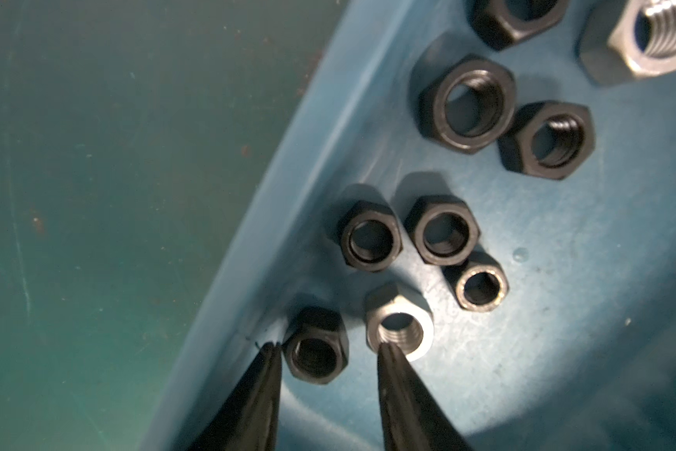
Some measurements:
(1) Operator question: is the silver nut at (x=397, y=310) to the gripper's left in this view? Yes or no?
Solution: No.
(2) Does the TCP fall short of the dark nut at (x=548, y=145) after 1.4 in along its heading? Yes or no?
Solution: No.
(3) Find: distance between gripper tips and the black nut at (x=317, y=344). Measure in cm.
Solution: 0.7
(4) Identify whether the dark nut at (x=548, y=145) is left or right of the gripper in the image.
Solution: right
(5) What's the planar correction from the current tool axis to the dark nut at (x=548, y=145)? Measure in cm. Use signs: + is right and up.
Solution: [7.1, 6.7]
